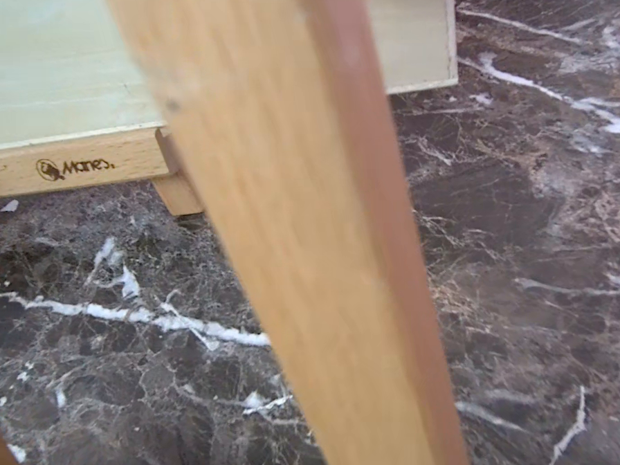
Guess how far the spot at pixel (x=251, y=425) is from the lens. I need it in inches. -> 7.7
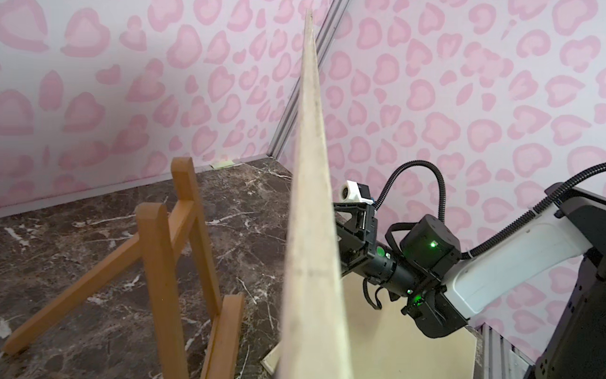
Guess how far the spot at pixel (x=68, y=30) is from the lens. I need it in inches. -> 16.3
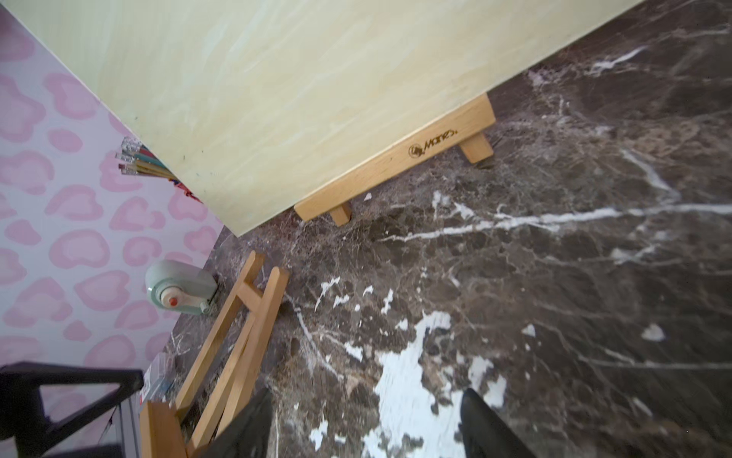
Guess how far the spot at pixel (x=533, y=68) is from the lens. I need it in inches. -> 8.9
